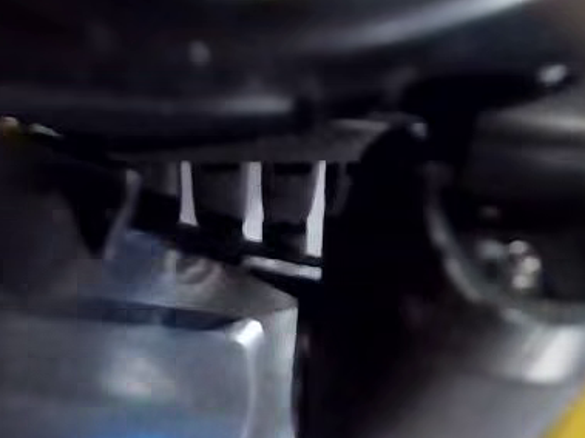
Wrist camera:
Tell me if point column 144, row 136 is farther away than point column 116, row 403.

No.

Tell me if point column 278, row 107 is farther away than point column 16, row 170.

No.

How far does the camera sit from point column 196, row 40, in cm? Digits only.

4.9

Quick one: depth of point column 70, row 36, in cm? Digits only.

5.0

